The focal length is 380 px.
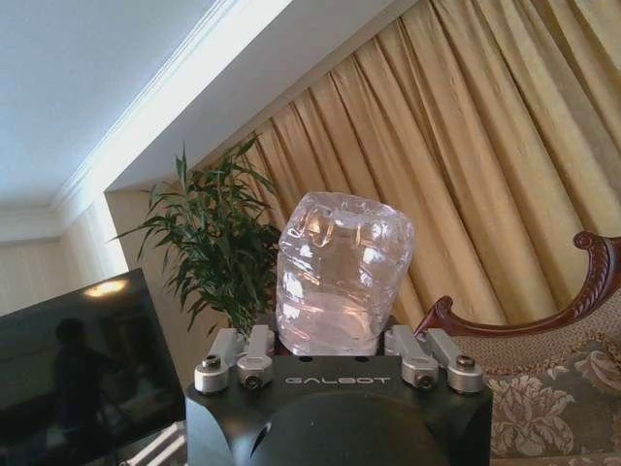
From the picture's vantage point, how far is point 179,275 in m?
2.143

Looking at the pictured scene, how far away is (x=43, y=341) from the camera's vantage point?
2010mm

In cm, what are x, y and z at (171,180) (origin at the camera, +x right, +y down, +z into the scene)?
(-103.2, -42.1, 289.3)

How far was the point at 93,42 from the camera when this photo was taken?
1717mm

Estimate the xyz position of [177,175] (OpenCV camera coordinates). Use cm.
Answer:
(-97.5, -45.3, 285.8)

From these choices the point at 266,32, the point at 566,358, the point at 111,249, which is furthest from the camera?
the point at 111,249

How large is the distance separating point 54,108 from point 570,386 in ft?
8.550

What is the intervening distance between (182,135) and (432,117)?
1.458 meters

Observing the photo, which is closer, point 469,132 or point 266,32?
point 266,32

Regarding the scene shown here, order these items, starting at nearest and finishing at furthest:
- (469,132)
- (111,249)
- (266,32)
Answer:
1. (266,32)
2. (469,132)
3. (111,249)

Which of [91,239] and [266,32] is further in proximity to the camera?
[91,239]

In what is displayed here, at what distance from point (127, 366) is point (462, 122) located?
2278 mm

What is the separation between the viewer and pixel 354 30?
1970mm

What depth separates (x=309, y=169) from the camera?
8.336ft

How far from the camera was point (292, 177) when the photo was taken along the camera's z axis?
103.35 inches

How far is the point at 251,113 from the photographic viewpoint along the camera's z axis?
7.943ft

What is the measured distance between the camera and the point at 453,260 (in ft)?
6.843

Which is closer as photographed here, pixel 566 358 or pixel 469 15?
pixel 566 358

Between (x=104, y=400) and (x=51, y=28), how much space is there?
1.831 m

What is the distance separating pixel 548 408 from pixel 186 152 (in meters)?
2.385

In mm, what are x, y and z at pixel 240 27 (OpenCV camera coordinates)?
(-302, -947, 1721)

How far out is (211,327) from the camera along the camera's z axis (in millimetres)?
2697

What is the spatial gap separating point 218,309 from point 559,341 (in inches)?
62.77
